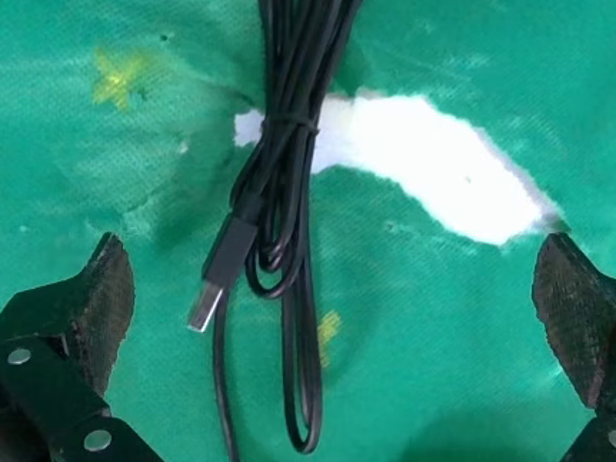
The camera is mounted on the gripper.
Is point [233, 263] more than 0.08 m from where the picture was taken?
Yes.

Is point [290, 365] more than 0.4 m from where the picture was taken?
No.

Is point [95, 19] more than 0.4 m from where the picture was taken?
No.

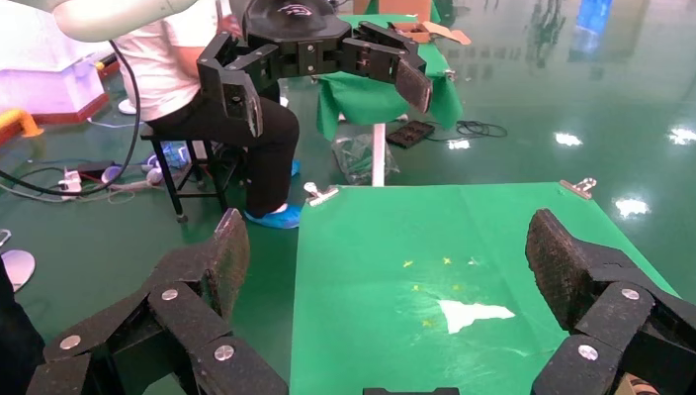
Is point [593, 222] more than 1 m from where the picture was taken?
No.

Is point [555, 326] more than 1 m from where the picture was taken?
No.

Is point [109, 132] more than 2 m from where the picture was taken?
Yes.

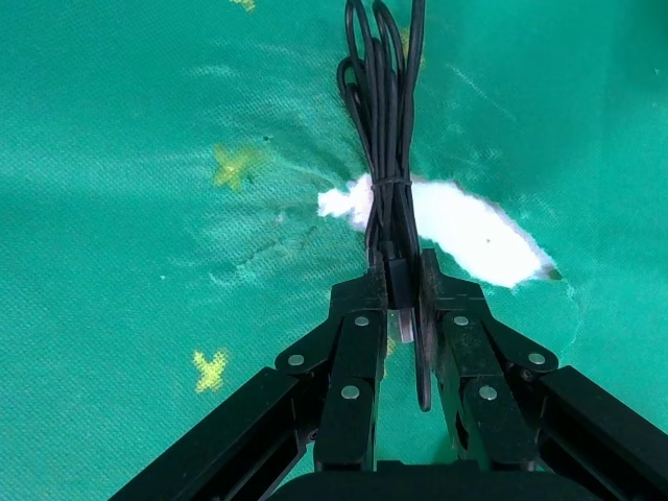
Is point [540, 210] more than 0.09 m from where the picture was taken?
Yes.

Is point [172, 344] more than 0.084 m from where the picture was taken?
Yes.

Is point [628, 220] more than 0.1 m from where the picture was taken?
Yes.

